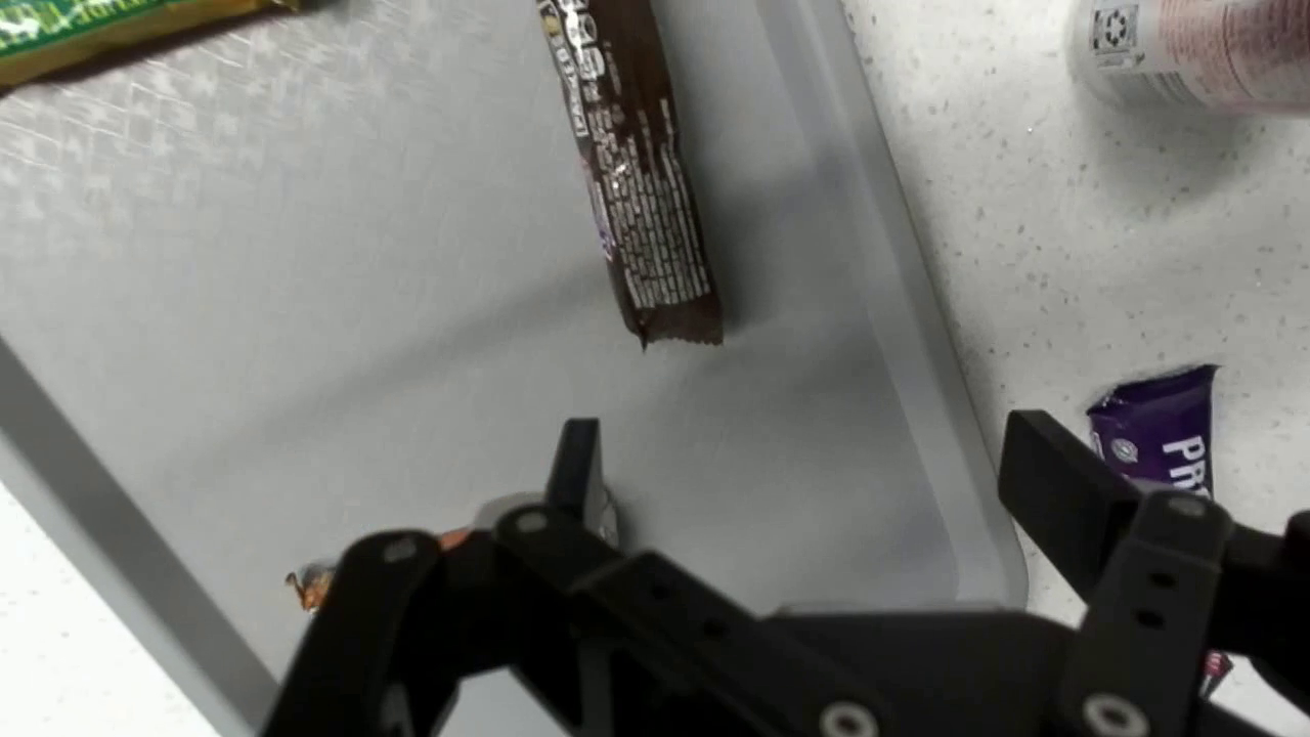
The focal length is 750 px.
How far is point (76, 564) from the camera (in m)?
0.26
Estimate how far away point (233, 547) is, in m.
0.28
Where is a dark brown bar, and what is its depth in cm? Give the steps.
Pixel: (656, 194)
Edges: (586, 183), (682, 157)
Span in the image = √((682 - 586)² + (183 - 157)²) = 99 px
Actual span ≈ 2.9 cm
Depth = focal length · actual span / span in the image = 750 · 2.9 / 99 = 22.0 cm
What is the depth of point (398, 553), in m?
0.11
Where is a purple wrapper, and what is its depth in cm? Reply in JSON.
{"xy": [1161, 433], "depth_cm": 27.1}
